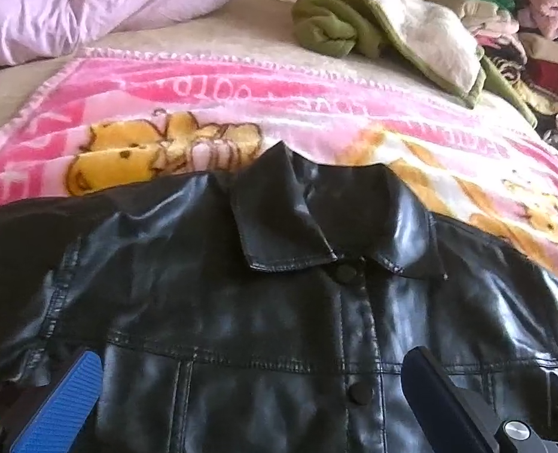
Find the depth of the spot at (176, 443).
A: 182 mm
B: 119 mm
-> A
Please report the distance between the lens and the spot at (72, 162).
A: 676 mm
B: 314 mm
-> B
So how far away from us is the spot at (500, 104) in this picture?
A: 1626 mm
B: 6057 mm
C: 3138 mm
D: 843 mm
-> D
